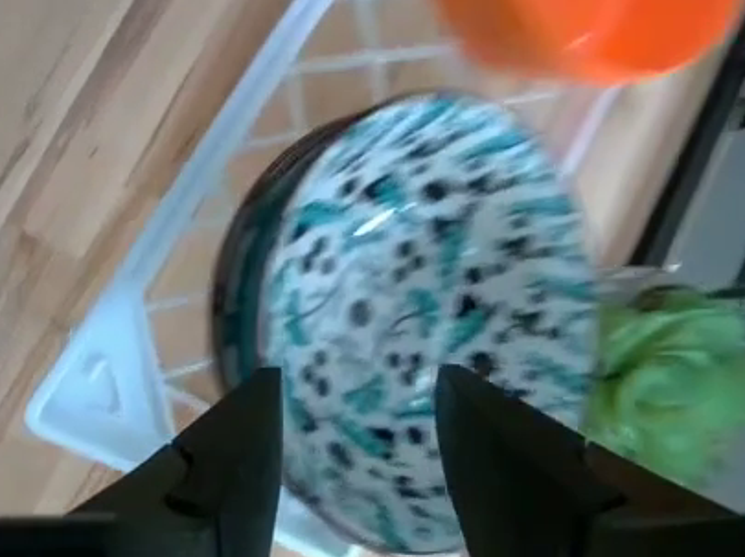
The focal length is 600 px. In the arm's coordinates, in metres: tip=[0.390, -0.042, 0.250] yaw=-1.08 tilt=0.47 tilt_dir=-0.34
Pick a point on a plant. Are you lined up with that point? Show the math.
Plant: pixel (676, 370)
Spot straight below the gripper: (278, 349)
Error right in the picture ≈ 0.223 m
Error up in the picture ≈ -0.030 m
Picture right, in the arm's axes = (cos(yaw), sin(yaw)) = (cos(-1.08), sin(-1.08)) = (0.471, -0.882)
Picture up, in the arm's axes = (-sin(yaw), cos(yaw)) = (0.882, 0.471)
Move = error right × picture right + error up × picture up = 0.223 × (0.471, -0.882) + (-0.030) × (0.882, 0.471) = (0.079, -0.211) m
Target = tip + move = (0.390, -0.042) + (0.079, -0.211) = (0.469, -0.253) m
Length of the move = √(0.079² + (-0.211)²) = 0.225 m
Lined up (within 0.02 m)? 0.225 ≥ 0.02, so no
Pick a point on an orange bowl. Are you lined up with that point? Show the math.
Orange bowl: pixel (589, 11)
Spot straight below the gripper: (278, 349)
Error right in the picture ≈ 0.138 m
Error up in the picture ≈ 0.120 m
Picture right, in the arm's axes = (cos(yaw), sin(yaw)) = (cos(-1.08), sin(-1.08)) = (0.471, -0.882)
Picture up, in the arm's axes = (-sin(yaw), cos(yaw)) = (0.882, 0.471)
Move = error right × picture right + error up × picture up = 0.138 × (0.471, -0.882) + 0.120 × (0.882, 0.471) = (0.171, -0.065) m
Target = tip + move = (0.390, -0.042) + (0.171, -0.065) = (0.561, -0.107) m
Length of the move = √(0.171² + (-0.065)²) = 0.183 m
Lined up (within 0.02 m)? 0.183 ≥ 0.02, so no
